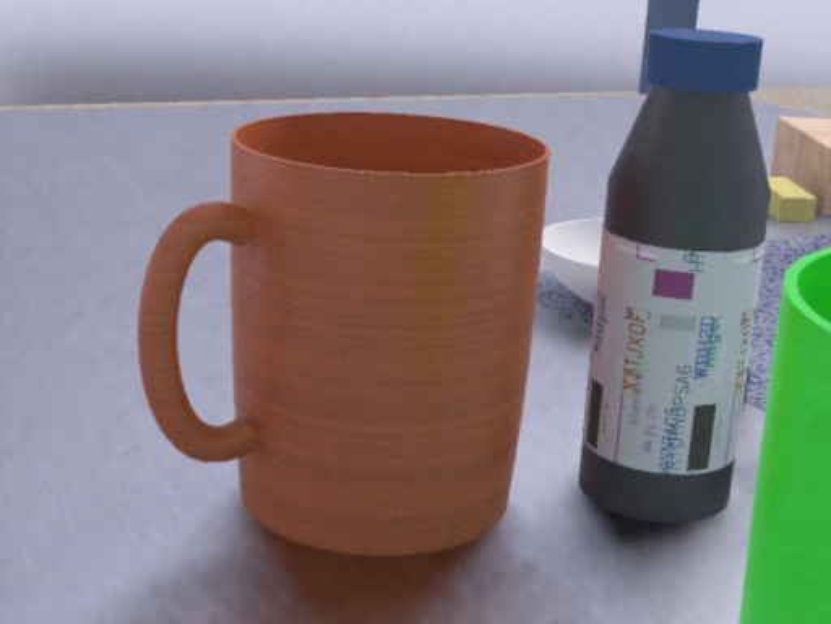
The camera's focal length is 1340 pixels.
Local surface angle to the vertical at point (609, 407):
0 degrees
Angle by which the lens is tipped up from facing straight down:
72 degrees
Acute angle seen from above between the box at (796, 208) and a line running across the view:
86 degrees
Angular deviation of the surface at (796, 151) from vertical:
0 degrees
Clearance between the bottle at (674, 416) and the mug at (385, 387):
1.9 cm
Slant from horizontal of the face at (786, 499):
90 degrees
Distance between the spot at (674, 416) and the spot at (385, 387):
8.7 cm
